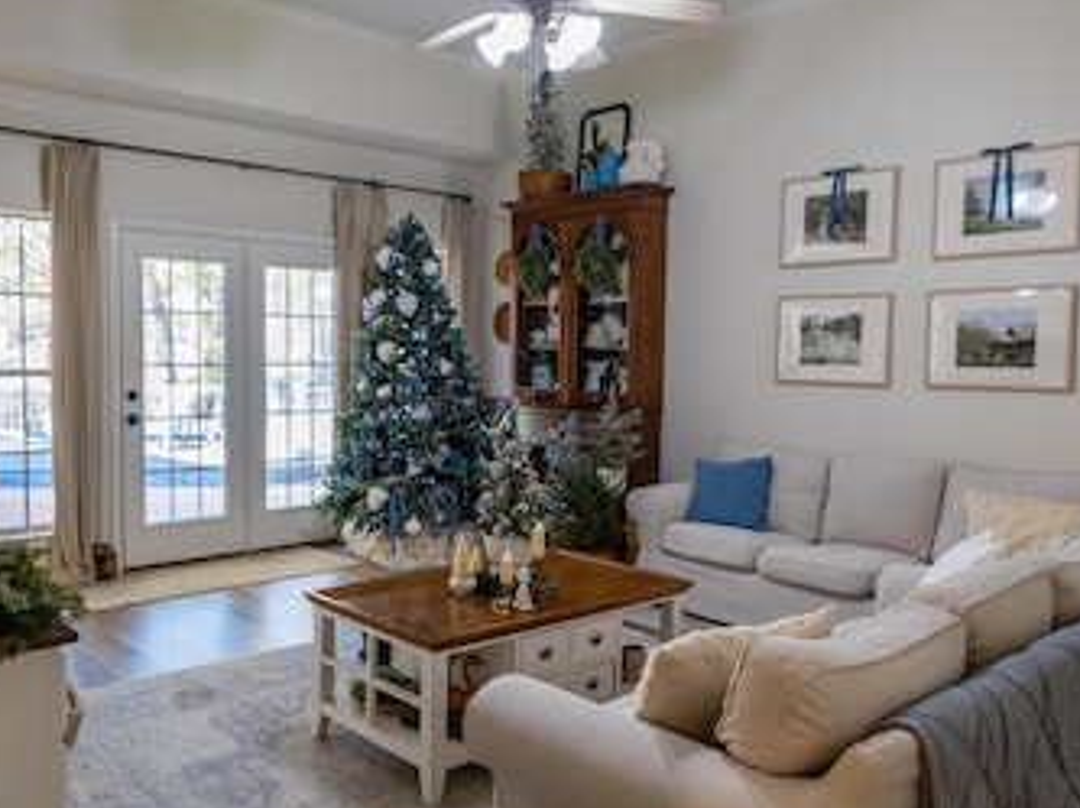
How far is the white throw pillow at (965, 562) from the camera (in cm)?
373.3
